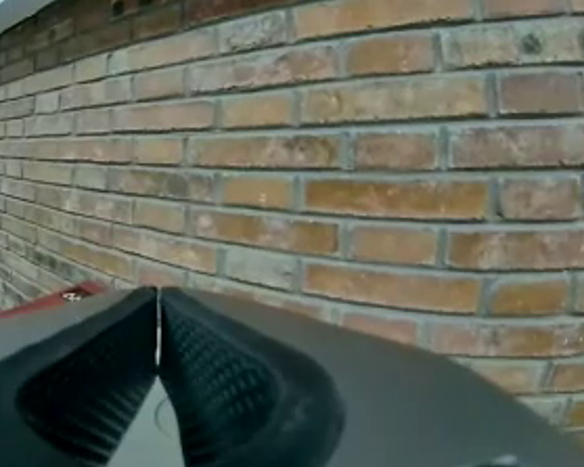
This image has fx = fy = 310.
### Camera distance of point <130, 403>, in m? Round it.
Approx. 0.10 m.

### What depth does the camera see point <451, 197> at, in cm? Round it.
Approx. 40 cm.

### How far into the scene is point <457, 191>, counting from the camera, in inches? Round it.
Approx. 15 in.

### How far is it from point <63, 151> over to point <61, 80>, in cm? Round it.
Approx. 17 cm.

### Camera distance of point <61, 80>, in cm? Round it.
Approx. 51 cm.

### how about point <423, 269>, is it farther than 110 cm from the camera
No.

